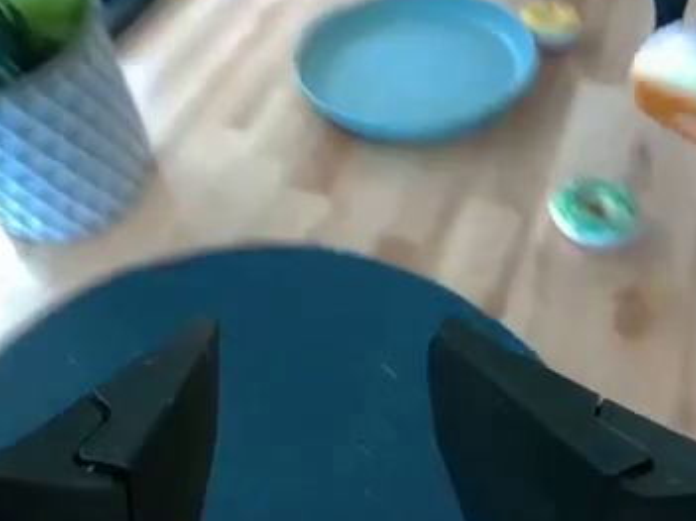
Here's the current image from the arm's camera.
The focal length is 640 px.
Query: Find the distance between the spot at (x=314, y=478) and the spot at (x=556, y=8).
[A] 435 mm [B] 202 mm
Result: [A]
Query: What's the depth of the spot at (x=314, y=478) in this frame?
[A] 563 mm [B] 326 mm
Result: [B]
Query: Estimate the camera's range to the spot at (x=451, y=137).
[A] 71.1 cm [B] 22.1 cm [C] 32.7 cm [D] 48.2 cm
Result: [D]
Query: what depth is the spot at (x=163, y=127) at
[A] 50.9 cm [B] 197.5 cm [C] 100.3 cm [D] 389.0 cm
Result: [A]
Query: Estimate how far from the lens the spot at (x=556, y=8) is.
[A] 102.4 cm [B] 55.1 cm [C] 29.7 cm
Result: [B]
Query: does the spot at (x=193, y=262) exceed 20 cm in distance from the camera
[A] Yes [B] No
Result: [A]
